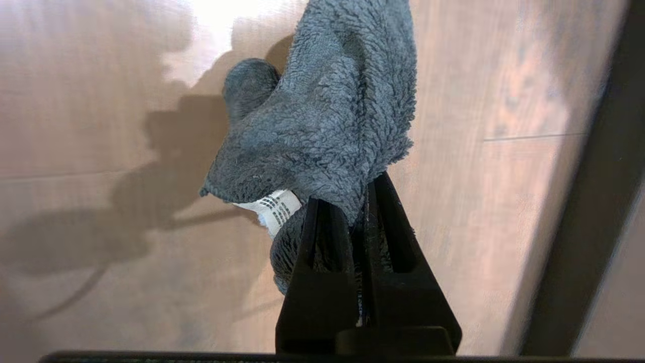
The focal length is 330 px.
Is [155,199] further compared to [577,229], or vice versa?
[577,229]

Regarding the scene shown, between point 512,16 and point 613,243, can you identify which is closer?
point 512,16

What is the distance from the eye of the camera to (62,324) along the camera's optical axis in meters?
0.243

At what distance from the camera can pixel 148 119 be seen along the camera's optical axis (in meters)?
0.213

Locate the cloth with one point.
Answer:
(323, 126)

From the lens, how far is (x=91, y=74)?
19.5 centimetres

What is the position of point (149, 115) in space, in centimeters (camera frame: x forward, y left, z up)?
(21.2, 11.2, 4.2)

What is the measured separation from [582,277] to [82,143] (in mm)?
465

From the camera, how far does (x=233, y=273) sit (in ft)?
0.891

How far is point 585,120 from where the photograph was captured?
311 mm

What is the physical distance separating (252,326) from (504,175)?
0.929 ft

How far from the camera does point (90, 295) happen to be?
0.792 feet

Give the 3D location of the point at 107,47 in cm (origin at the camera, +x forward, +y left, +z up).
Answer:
(19.3, 12.7, 7.9)

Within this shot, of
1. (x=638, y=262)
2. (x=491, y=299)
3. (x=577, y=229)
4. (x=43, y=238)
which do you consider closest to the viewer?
(x=43, y=238)

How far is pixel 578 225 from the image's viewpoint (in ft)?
1.105

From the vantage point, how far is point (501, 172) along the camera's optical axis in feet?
1.047

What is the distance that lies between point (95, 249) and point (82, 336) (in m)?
0.078

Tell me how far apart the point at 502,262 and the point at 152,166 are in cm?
37.6
